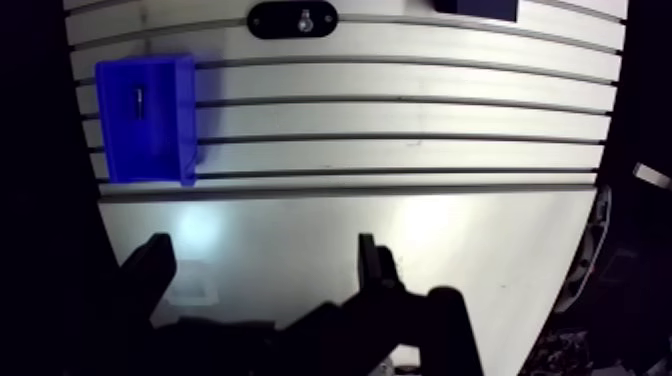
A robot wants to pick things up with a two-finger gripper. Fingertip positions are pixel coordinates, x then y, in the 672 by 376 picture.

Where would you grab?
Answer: [[172, 124], [201, 142]]

